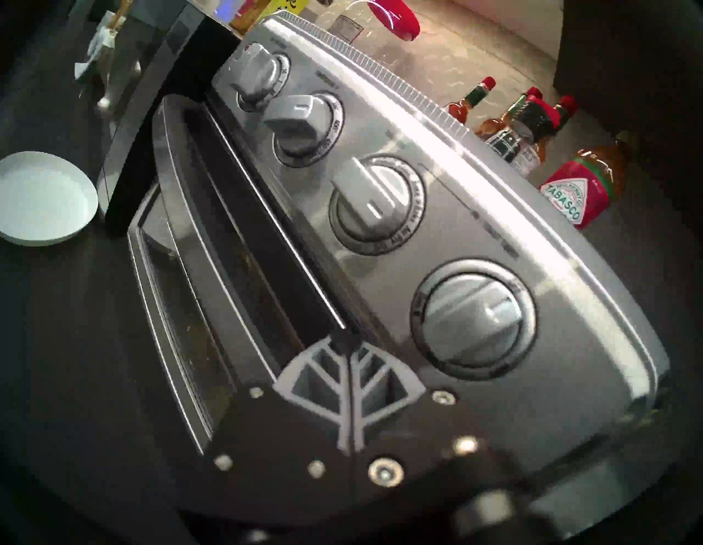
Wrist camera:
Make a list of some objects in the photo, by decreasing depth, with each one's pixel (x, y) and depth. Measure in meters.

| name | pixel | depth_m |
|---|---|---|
| yellow package | [295, 7] | 0.416 |
| red plastic object | [395, 15] | 0.406 |
| tabasco sauce bottle | [459, 110] | 0.329 |
| tabasco sauce bottle | [489, 127] | 0.295 |
| tabasco sauce bottle | [532, 156] | 0.268 |
| red plastic object | [554, 116] | 0.233 |
| tabasco sauce bottle | [583, 187] | 0.230 |

